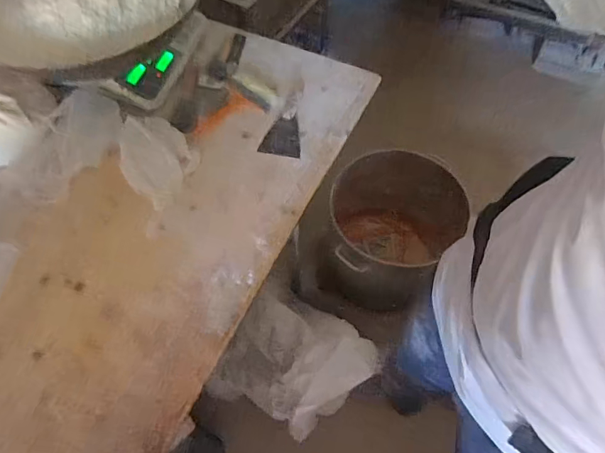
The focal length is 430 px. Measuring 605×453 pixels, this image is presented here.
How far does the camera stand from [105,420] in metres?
0.66

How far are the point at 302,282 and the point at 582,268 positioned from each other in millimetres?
1253

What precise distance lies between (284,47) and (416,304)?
947 millimetres

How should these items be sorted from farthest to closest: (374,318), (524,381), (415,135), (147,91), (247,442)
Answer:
1. (415,135)
2. (374,318)
3. (247,442)
4. (147,91)
5. (524,381)

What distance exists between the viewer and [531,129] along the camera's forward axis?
219.4 cm

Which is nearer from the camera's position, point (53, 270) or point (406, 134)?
point (53, 270)

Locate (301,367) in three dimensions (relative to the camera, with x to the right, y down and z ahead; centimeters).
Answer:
(-0.1, 32.0, 97.6)

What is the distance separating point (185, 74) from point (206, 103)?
0.09 metres

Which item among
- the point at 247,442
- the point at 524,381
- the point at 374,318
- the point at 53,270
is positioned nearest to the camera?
the point at 524,381

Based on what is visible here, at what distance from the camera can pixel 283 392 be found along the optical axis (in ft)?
3.21

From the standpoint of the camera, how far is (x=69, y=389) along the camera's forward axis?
0.69 m

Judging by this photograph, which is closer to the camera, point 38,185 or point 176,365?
point 176,365

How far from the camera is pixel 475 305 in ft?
1.42

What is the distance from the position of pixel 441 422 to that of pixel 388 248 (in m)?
0.62

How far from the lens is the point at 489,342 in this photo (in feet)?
1.31

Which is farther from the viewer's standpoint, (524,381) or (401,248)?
(401,248)

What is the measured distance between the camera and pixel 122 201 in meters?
0.84

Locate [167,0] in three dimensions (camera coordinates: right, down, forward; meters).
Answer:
(-0.261, -0.436, 0.828)

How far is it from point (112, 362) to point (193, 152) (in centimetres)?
43.7

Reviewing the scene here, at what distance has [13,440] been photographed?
0.65 meters

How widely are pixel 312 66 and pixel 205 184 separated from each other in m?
0.41

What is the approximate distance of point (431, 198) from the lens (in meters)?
1.47

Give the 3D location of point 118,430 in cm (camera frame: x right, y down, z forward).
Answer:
(-28.2, 31.2, 65.6)
